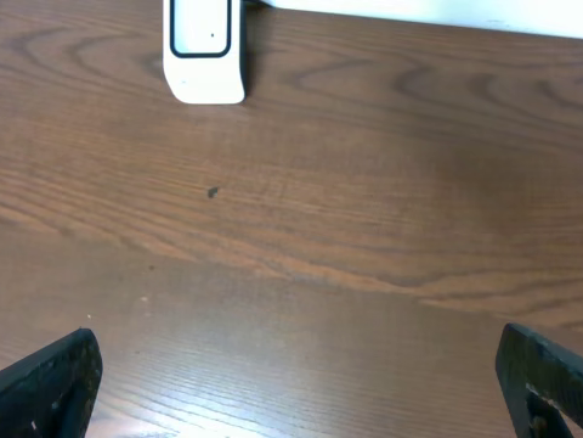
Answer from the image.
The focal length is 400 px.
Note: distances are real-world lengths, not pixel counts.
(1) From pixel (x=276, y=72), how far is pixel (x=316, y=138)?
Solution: 4.2in
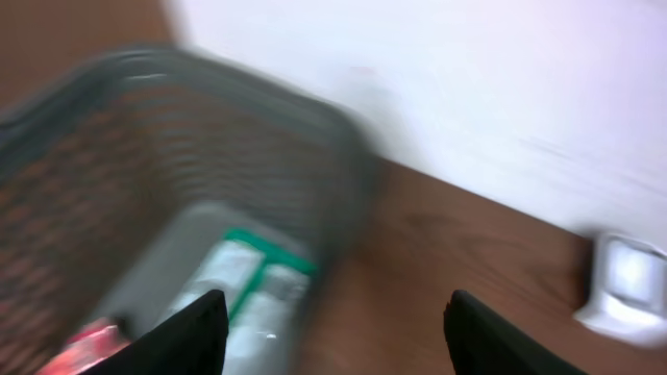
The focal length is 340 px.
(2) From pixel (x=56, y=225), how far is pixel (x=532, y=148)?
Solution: 23.5in
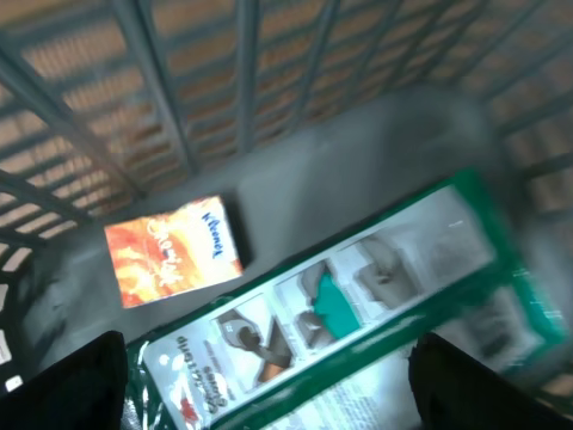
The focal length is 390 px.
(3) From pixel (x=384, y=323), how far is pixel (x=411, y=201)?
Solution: 3.5in
